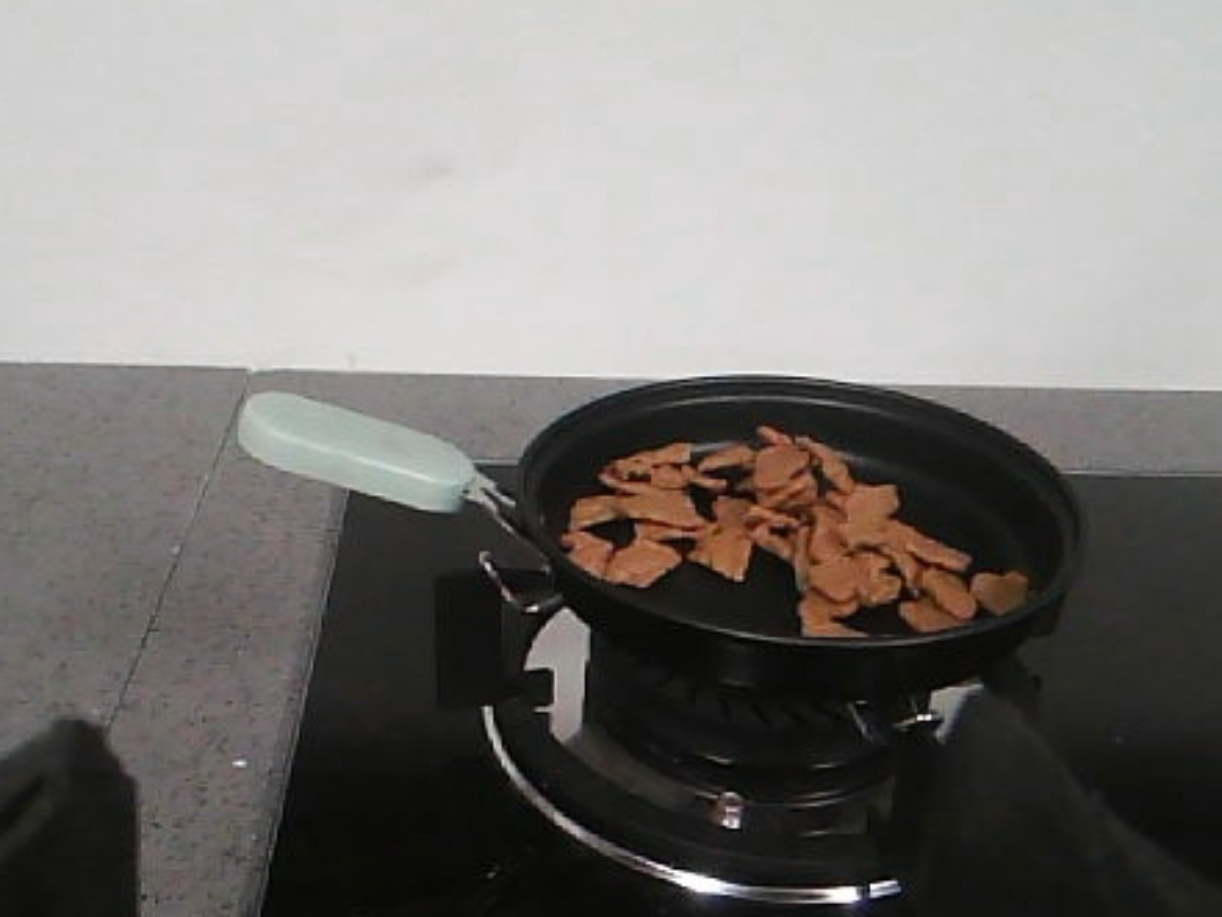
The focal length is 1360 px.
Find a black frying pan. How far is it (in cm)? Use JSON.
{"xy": [979, 491], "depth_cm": 44.4}
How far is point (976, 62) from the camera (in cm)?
61.3
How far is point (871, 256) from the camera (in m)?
0.661
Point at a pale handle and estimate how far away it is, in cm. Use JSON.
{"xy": [331, 444], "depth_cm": 36.3}
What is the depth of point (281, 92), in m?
0.612
